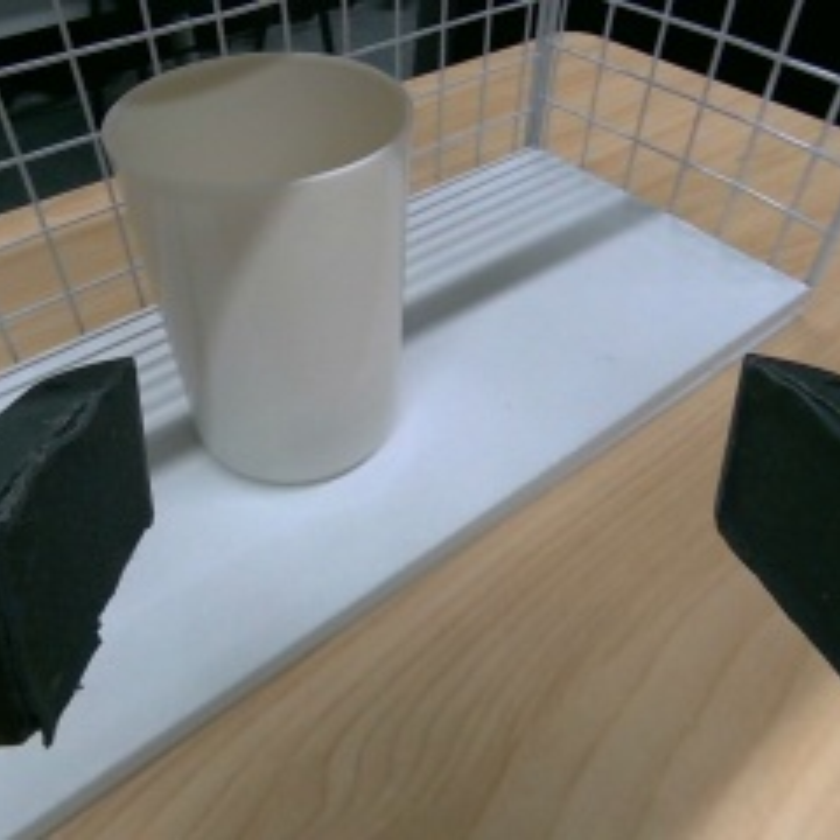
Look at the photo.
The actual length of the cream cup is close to twelve centimetres.
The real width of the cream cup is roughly six centimetres.
